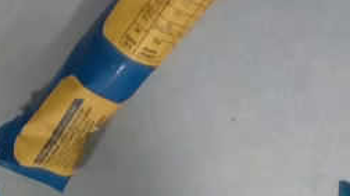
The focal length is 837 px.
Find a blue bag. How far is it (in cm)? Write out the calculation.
Pixel: (131, 38)
Endpoints: (101, 18), (158, 64)
Apparent size = sqrt((158 - 101)**2 + (64 - 18)**2) = 73 px
Real size ~ 3.1 cm
Depth = focal length * real size / apparent size = 837 * 3.1 / 73 = 35.5 cm
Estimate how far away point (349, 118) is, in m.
0.404
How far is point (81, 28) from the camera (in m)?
0.382
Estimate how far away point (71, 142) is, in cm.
37.2
